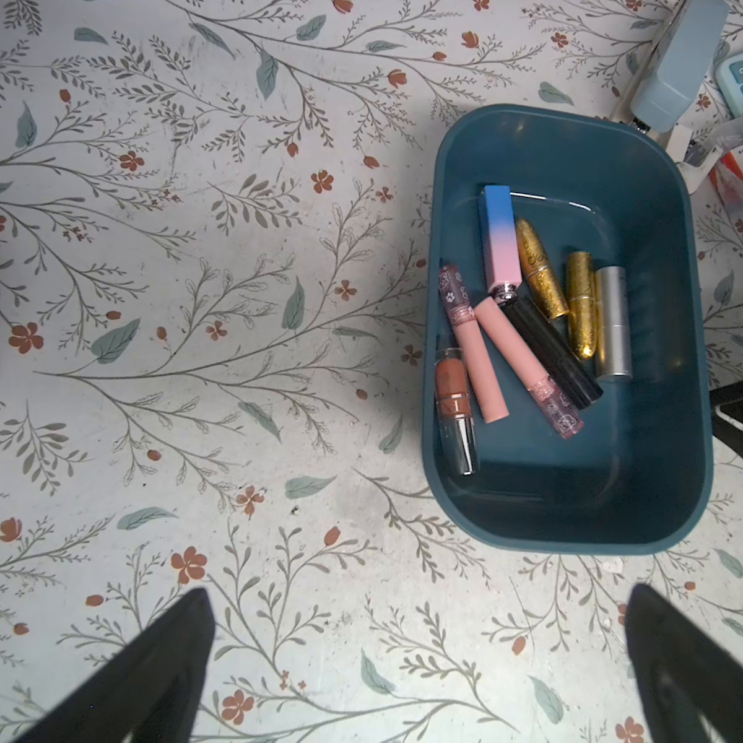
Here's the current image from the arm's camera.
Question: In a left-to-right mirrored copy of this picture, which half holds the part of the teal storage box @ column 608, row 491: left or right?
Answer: Left.

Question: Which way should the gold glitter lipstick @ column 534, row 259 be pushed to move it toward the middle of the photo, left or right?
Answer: Left.

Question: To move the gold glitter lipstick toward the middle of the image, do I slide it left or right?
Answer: Left.

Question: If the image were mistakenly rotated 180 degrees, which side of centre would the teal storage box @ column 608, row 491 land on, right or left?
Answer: Left.

